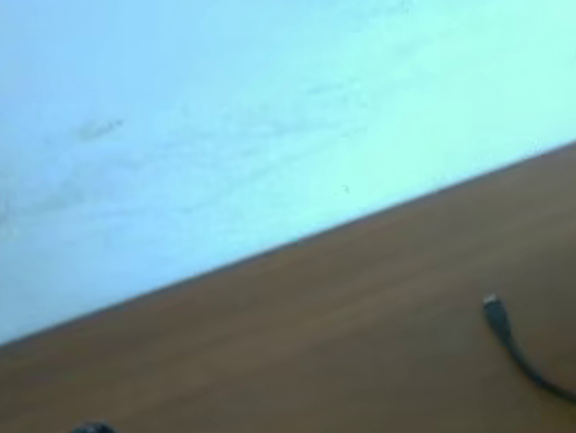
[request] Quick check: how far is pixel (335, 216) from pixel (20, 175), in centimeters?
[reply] 27.9 cm
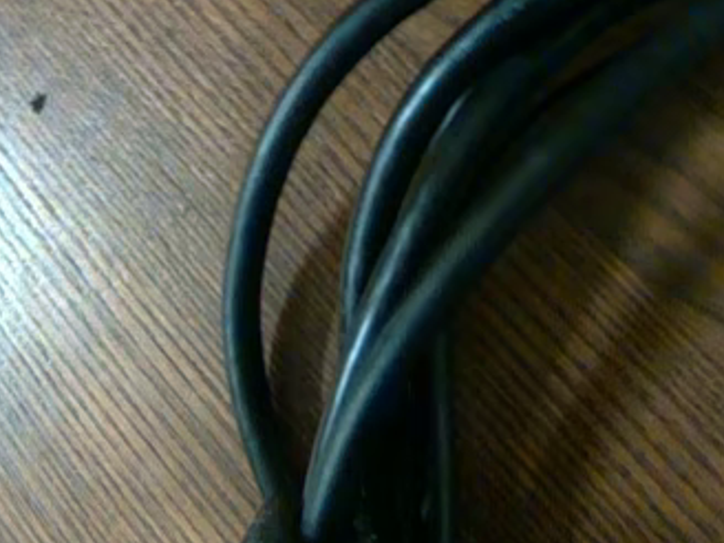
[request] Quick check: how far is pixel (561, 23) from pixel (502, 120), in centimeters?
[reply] 1.5 cm
